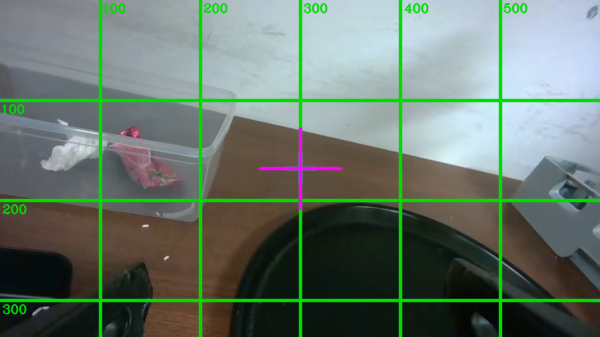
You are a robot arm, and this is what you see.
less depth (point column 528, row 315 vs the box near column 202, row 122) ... point column 528, row 315
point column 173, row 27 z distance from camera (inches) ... 21
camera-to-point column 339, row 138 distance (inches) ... 25
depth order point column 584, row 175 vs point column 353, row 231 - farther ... point column 584, row 175
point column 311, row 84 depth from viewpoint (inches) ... 23
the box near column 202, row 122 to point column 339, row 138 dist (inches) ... 12
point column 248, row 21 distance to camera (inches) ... 21
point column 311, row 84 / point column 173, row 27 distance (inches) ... 10
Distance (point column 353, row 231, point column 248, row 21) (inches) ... 16
